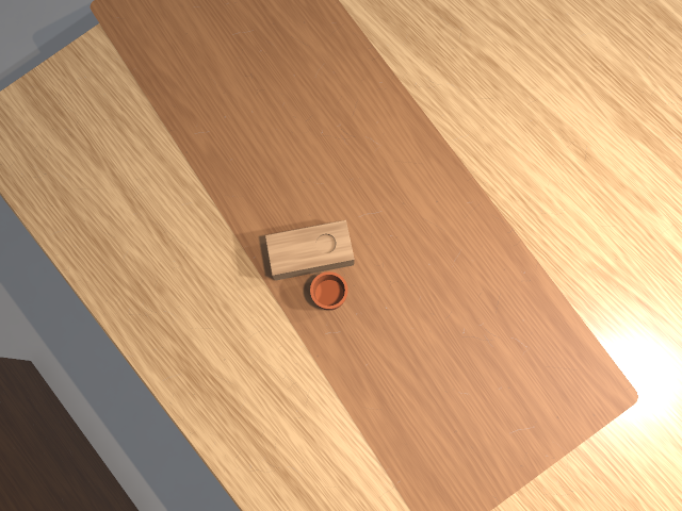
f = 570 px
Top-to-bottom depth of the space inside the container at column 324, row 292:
1.9 cm
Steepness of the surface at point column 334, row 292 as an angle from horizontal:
0°
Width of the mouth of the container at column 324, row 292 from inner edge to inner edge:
2.9 cm
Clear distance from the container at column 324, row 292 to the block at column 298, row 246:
0.6 cm
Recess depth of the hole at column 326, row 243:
0.3 cm
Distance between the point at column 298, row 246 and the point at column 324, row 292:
5.0 cm
